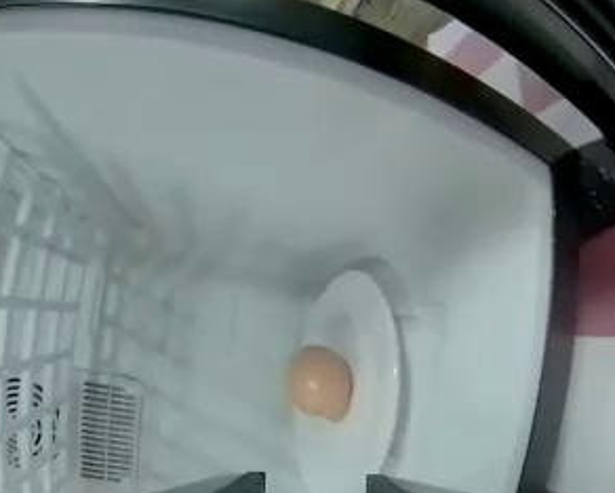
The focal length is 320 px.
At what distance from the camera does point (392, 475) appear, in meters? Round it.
0.13
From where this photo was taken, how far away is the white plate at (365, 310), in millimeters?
185
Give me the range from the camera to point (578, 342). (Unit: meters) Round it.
0.12
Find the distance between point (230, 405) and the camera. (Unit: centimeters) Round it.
25
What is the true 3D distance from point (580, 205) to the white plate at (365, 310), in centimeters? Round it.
12
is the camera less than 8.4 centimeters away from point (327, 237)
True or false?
false
